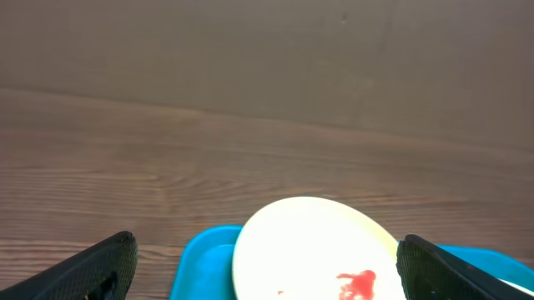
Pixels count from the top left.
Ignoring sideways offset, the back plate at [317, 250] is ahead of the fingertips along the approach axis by 6.0 in.
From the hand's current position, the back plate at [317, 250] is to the right.
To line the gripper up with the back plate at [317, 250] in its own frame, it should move 2.2 in right and 6.3 in down.
